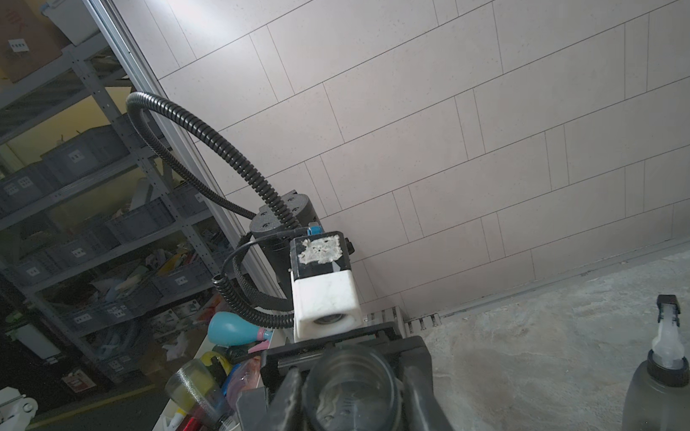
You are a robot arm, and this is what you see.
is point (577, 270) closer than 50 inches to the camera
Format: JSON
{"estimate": true}
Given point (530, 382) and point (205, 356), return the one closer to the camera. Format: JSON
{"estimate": "point (530, 382)"}
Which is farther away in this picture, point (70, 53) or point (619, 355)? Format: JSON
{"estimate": "point (70, 53)"}
